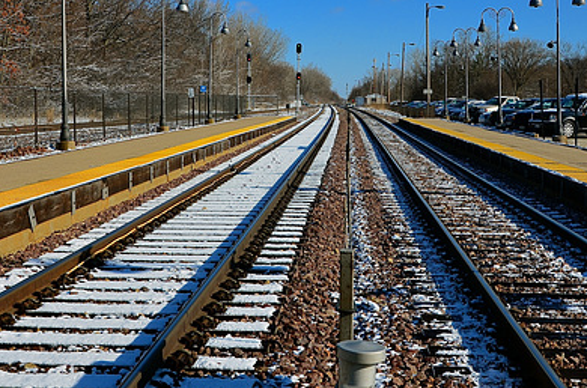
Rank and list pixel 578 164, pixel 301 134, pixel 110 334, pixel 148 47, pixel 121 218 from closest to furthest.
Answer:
pixel 110 334 < pixel 121 218 < pixel 578 164 < pixel 301 134 < pixel 148 47

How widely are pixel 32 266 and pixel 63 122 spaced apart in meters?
16.8

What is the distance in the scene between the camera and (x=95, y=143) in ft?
97.5

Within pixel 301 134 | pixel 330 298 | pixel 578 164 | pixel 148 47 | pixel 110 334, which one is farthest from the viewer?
pixel 148 47

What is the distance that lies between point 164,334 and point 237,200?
9653mm

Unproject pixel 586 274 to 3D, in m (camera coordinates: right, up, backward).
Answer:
(3.56, -0.98, -9.34)

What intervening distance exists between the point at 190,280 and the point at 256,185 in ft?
32.3

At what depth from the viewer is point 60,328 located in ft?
22.8

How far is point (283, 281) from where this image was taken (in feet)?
28.8

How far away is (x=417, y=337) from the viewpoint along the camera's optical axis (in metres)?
6.76

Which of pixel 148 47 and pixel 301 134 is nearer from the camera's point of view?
pixel 301 134

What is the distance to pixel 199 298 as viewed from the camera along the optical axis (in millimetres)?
7349

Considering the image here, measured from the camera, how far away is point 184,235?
11770 millimetres

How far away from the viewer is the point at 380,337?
672cm

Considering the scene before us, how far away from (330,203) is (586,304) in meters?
8.29

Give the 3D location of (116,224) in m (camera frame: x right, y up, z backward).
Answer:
(-2.91, -0.50, -12.85)

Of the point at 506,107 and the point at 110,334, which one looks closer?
the point at 110,334

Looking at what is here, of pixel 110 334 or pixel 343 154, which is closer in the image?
pixel 110 334

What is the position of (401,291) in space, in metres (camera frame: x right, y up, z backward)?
(1.18, -1.06, -8.44)

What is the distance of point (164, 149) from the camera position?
2462cm

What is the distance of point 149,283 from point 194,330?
7.12 ft

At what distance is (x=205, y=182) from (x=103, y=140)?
13.3 metres

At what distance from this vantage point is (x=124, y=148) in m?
26.3
